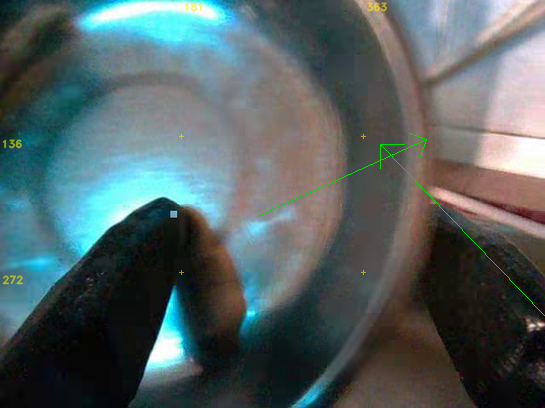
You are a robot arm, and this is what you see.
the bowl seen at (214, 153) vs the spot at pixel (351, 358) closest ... the spot at pixel (351, 358)
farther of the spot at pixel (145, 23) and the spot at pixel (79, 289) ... the spot at pixel (145, 23)
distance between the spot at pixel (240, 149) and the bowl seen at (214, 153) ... 0.009 meters
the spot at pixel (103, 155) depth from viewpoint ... 0.117 meters
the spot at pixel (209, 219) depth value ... 0.107 meters
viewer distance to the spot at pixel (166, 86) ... 0.117 meters
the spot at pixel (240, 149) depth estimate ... 0.111 meters
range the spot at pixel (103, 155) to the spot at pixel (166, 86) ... 0.032 meters
